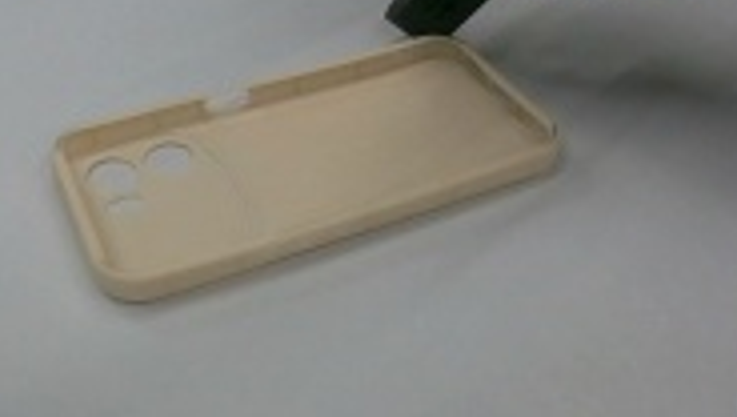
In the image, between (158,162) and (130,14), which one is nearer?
(158,162)

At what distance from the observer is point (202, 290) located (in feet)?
0.85

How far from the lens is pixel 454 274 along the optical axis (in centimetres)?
27.4

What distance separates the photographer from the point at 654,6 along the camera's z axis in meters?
0.40

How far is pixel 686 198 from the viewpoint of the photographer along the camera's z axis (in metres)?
0.31

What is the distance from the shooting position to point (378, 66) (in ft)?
1.14

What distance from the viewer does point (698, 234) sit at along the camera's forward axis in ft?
0.97

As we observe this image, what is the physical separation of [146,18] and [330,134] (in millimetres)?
113

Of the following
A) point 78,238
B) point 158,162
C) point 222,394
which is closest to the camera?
point 222,394

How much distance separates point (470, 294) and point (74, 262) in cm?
12.4

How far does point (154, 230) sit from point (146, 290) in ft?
0.10

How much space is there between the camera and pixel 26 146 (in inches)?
11.98

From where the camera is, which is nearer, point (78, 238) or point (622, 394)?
point (622, 394)

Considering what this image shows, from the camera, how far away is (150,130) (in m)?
0.31

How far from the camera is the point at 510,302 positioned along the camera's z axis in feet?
0.88

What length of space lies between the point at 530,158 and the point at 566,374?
8.6 cm

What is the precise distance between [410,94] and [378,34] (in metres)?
0.05

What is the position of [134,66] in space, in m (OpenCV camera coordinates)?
(-0.096, -0.058, 0.345)

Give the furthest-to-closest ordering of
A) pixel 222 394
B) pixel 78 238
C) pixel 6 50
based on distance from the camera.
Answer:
pixel 6 50, pixel 78 238, pixel 222 394

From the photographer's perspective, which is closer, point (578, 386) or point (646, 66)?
point (578, 386)

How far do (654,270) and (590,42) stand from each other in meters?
0.13

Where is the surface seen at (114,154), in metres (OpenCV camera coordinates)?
(-0.092, -0.019, 0.303)

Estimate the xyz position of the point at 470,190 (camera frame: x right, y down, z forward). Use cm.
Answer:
(3.3, -0.6, 29.9)
